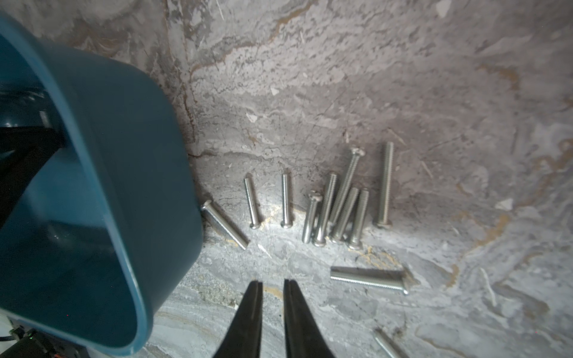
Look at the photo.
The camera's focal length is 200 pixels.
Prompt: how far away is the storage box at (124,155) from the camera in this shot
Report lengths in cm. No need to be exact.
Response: 9 cm

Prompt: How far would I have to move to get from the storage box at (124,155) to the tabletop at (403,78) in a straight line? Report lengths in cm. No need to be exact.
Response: 13 cm

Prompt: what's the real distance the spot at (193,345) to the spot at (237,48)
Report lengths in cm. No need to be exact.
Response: 26 cm

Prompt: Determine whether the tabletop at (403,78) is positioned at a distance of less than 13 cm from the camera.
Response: yes

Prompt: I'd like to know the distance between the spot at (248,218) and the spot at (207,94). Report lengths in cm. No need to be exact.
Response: 8 cm

